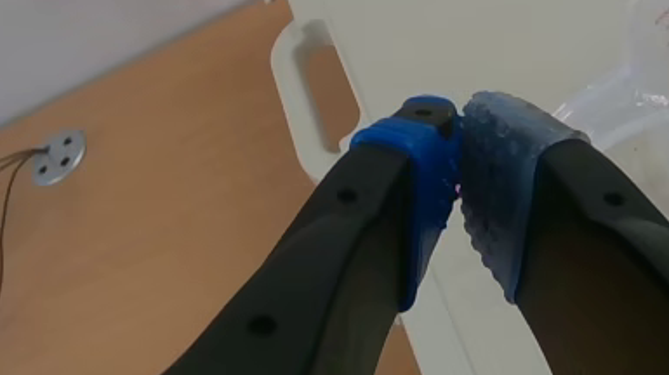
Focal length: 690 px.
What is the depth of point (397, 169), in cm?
8.3
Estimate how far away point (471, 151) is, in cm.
9.6
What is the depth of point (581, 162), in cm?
8.1
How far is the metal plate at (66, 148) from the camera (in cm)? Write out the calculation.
Actual size ≈ 7.1 cm
Edges: (35, 180), (82, 133)
Apparent size = √((82 - 35)² + (180 - 133)²) = 66 px
Distance = focal length × actual size / apparent size = 690 × 7.1 / 66 = 74.2 cm
